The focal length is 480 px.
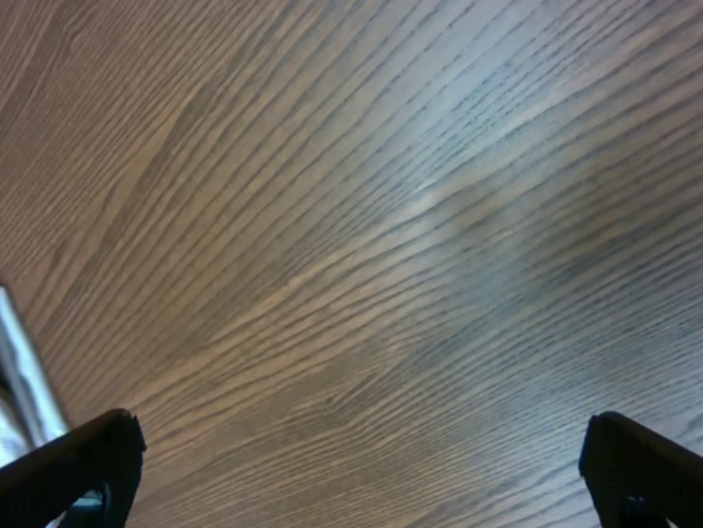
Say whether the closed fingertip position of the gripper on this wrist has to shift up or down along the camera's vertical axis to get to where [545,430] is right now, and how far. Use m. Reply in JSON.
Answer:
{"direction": "down", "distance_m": 0.054}

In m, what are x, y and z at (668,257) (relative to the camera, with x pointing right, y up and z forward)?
(0.143, 0.003, 0.209)

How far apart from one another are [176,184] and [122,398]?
18.0cm

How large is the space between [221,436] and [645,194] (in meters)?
0.300

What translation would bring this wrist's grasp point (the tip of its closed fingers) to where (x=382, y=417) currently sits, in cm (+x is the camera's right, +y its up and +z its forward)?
(1.7, -5.8, 19.1)

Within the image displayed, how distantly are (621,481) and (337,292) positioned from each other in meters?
0.203

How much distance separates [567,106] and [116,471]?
0.703ft

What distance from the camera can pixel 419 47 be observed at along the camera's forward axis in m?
0.225

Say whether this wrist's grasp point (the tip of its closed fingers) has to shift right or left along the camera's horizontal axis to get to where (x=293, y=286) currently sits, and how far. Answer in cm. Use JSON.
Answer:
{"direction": "left", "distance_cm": 3.6}

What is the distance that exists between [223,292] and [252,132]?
10.2cm

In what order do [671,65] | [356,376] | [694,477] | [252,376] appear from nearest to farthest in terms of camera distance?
[694,477] → [671,65] → [356,376] → [252,376]

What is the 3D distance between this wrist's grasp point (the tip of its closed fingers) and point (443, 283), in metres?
0.165

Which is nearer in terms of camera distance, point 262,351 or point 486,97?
point 486,97

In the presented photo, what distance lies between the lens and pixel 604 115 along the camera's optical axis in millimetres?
205

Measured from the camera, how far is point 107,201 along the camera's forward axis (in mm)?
321

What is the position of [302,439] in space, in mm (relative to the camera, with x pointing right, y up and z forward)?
(-32, -115, 313)

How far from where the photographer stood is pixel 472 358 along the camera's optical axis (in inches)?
10.06

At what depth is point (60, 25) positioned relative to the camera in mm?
298

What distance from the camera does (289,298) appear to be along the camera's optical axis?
288 millimetres

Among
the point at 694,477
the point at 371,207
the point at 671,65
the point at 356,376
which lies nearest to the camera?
the point at 694,477

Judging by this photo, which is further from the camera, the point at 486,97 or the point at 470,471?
the point at 470,471

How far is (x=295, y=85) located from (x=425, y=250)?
111 millimetres

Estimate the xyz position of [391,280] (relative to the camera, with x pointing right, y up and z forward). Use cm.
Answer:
(2.2, -0.9, 26.1)

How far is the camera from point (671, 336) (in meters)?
0.217

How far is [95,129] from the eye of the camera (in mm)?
309

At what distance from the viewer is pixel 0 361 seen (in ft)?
1.320

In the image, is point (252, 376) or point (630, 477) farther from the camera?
point (252, 376)
